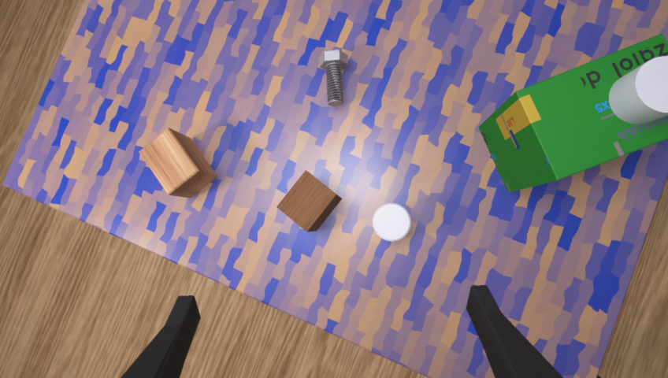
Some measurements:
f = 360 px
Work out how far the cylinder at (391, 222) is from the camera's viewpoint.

The cylinder at (391, 222) sits about 32.0 cm away.

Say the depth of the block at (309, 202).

Close to 31.0 cm.

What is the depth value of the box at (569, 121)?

Close to 25.0 cm.

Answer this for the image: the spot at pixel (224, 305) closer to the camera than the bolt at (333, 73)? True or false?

false

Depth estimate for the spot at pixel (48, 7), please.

Roughly 128.9 cm from the viewpoint.

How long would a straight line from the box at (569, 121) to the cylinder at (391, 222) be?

About 15.2 cm apart.

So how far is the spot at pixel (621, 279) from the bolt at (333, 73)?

It comes to 32.3 cm.

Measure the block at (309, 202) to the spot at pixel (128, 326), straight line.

About 112.1 cm.

